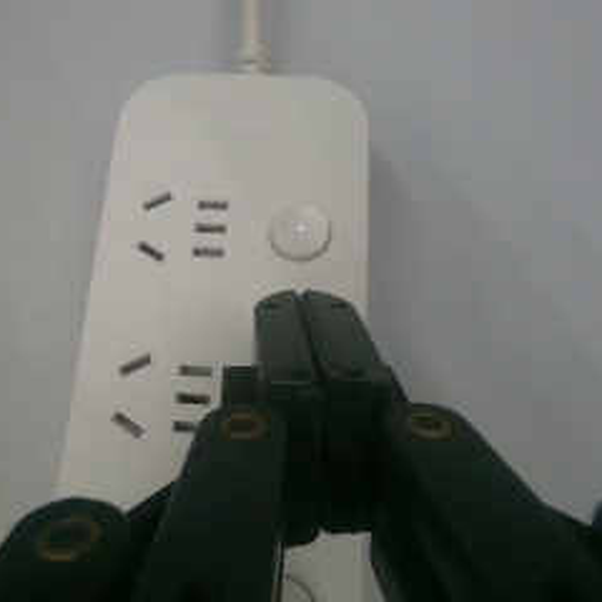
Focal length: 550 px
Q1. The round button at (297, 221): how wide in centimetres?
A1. Best guess: 1.5 cm.

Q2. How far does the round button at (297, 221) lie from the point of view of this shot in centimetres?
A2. Approximately 13.4 cm.

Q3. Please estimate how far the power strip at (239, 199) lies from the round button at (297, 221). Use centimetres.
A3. 1.6 cm

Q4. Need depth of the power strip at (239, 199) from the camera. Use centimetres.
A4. Somewhere near 13.8 cm.

